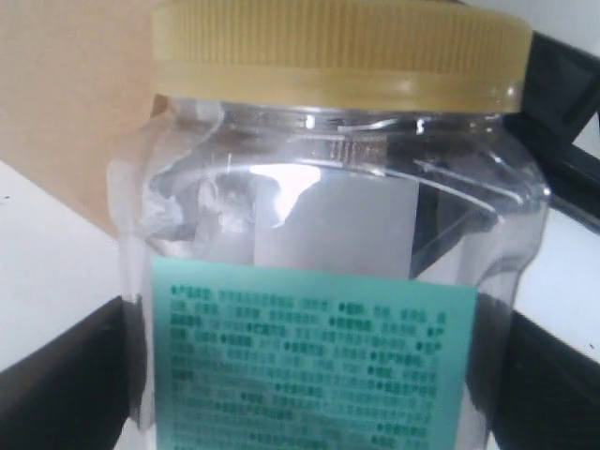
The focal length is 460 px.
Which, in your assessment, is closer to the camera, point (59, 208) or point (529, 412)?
point (529, 412)

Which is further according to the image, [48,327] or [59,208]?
[59,208]

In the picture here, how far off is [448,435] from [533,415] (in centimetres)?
1.4

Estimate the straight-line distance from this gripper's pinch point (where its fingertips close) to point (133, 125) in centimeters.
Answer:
8.9

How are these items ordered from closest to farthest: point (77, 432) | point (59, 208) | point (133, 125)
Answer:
1. point (77, 432)
2. point (133, 125)
3. point (59, 208)

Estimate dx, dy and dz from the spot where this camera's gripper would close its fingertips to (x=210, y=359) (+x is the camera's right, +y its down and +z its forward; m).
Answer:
(-0.016, -0.007, -0.044)

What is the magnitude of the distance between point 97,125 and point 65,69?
0.021 m

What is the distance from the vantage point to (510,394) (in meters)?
0.073

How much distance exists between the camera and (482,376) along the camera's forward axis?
7.7cm

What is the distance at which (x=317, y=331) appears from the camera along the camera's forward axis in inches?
2.89

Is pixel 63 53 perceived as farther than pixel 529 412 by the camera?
Yes

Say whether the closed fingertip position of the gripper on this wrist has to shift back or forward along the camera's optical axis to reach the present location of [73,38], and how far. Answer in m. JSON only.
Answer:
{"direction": "forward", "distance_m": 0.021}

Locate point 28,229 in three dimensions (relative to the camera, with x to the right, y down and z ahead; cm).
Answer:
(-12.6, 1.2, 21.7)

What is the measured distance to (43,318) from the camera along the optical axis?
0.200 meters

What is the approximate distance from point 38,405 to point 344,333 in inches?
1.78

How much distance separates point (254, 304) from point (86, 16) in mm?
106

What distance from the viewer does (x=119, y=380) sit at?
0.265 feet

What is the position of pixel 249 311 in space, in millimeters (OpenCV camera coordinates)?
(-8, 17, 74)

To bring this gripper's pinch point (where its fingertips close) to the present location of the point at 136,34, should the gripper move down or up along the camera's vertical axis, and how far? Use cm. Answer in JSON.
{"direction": "up", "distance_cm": 8.0}

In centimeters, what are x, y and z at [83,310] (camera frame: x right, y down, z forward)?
(-9.6, 4.7, 20.8)

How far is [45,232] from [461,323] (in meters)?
0.207

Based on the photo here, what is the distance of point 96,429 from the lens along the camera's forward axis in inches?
2.49

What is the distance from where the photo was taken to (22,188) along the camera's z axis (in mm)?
225

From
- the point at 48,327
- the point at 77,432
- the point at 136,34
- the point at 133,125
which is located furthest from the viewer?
the point at 48,327

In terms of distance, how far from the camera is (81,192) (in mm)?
198

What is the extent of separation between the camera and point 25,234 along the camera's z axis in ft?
0.707
